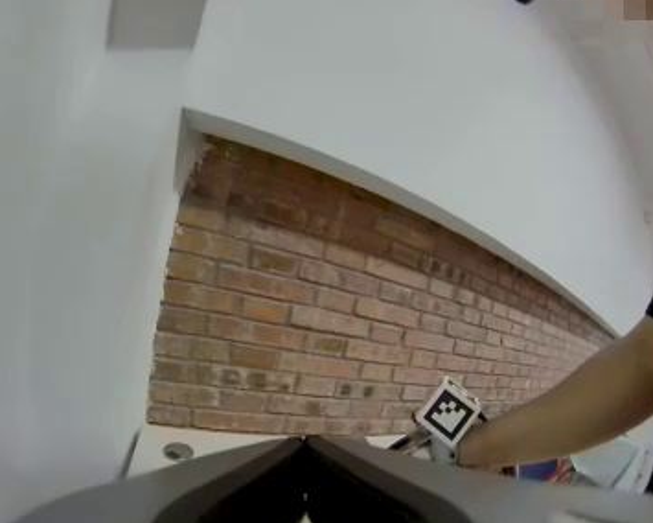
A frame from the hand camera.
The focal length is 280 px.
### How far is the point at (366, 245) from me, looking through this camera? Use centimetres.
~74.5 centimetres

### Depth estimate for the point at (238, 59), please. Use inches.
~18.0 inches

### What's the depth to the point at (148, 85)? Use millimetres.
~304 millimetres

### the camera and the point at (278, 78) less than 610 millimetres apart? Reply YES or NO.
YES

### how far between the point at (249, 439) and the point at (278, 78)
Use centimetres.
~79.9 centimetres

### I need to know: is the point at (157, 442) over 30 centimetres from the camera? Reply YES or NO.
YES

